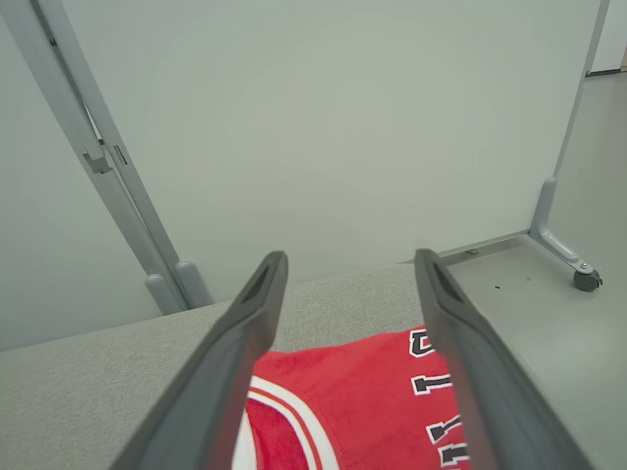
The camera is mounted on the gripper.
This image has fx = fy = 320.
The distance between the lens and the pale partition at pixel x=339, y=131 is 60.4 cm.
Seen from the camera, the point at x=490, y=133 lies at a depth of 66.8 cm.
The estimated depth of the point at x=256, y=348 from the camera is 8.4 cm.
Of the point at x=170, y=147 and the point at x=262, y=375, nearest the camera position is the point at x=262, y=375.
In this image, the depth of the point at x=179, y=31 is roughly 48.1 cm.
